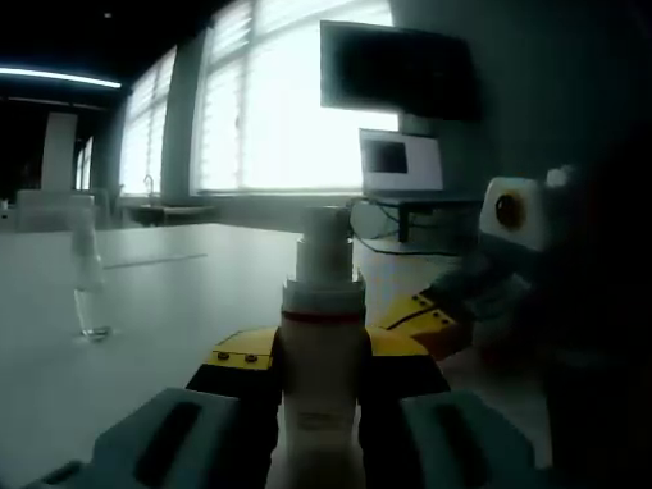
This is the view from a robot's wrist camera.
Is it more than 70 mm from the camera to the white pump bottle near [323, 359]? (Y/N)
Y

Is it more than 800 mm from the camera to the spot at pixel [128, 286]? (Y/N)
N

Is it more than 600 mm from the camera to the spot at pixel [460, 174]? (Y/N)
Y

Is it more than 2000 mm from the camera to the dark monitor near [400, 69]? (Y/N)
N

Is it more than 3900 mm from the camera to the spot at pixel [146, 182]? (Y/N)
N

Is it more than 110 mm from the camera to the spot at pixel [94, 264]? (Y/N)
Y

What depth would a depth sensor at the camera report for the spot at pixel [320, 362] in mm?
88 mm

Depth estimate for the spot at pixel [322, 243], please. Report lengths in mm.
85 mm

